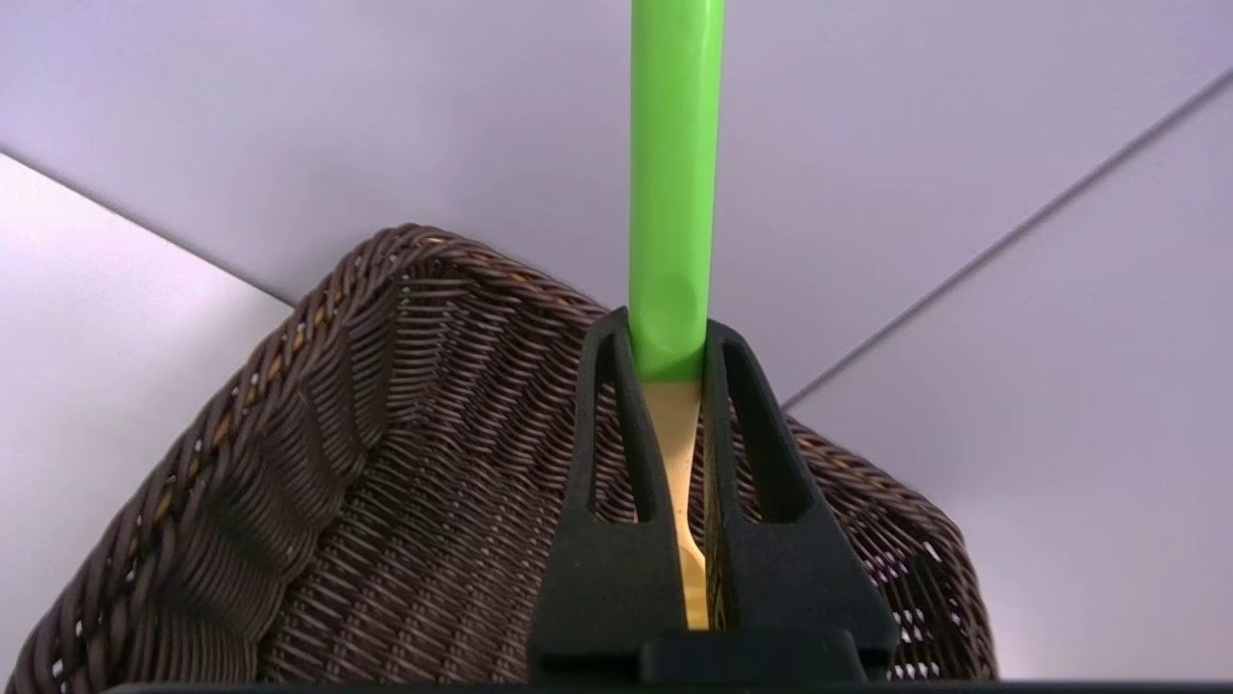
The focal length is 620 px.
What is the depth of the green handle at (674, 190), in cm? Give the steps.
Real span ≈ 1.4 cm
Endpoints: (631, 190), (713, 191)
Span in the image = √((713 − 631)² + (191 − 190)²) = 82 px
Distance = focal length × real span ÷ span in the image = 620 × 1.4 ÷ 82 = 10.6 cm
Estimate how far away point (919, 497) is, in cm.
28.8
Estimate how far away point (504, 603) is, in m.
0.27
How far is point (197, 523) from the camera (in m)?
0.16
